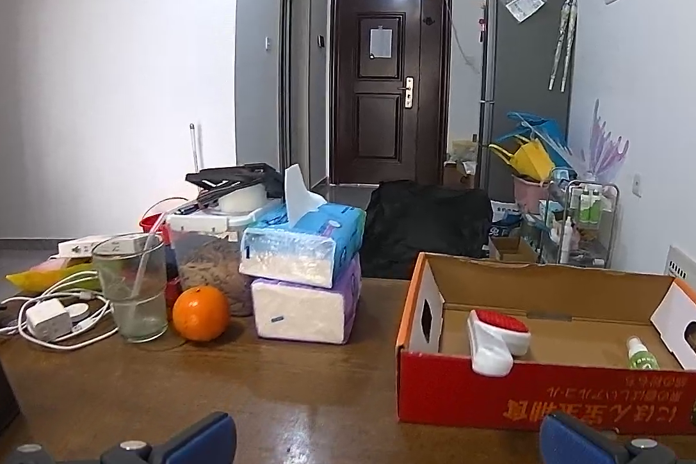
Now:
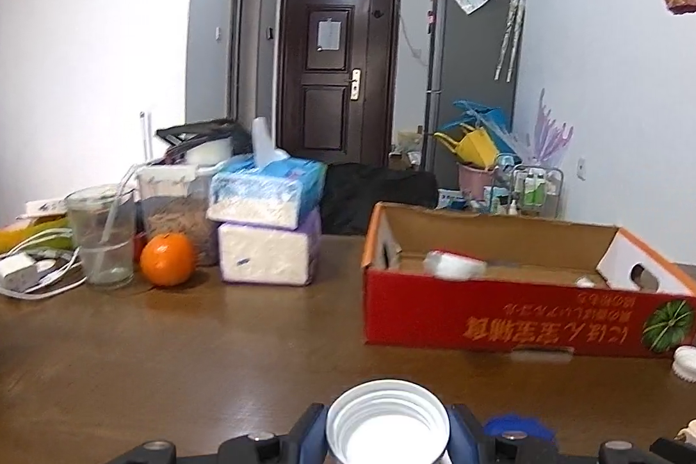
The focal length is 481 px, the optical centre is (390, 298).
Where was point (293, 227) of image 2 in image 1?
[329, 286]
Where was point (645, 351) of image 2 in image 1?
[694, 428]
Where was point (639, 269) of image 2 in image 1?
[694, 326]
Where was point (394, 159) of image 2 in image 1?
[449, 169]
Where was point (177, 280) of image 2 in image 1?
[209, 336]
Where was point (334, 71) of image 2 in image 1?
[387, 79]
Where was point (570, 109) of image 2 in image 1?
[625, 122]
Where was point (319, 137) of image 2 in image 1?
[373, 145]
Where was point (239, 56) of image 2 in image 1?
[290, 65]
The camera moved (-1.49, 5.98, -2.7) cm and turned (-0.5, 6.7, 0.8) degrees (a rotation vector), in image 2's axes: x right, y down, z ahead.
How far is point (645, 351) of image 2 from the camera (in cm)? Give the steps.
Same point in image 1: (694, 428)
Lens distortion: too large to triangulate
Depth ≈ 41.4 cm
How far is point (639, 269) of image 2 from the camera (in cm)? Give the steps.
Same point in image 1: (694, 326)
Lens distortion: too large to triangulate
Depth ≈ 52.4 cm
